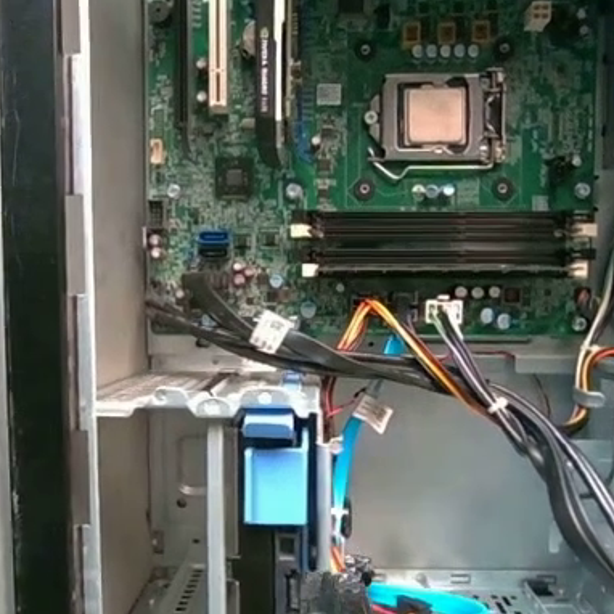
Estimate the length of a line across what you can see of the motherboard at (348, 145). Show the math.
Real size ≈ 24.2 cm
Opposite edges: (150, 144), (596, 147)
Apparent size = √((596 − 150)² + (147 − 144)²) = 446 px
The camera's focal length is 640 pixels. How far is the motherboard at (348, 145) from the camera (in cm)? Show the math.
Depth = focal length × real size / apparent size = 640 × 24.2 / 446 = 34.7 cm
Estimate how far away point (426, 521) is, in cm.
37.9
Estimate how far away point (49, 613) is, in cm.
20.5
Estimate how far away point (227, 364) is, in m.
0.370
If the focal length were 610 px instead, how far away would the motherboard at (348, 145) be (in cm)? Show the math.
Depth = focal length × real size / apparent size = 610 × 24.2 / 446 = 33.1 cm
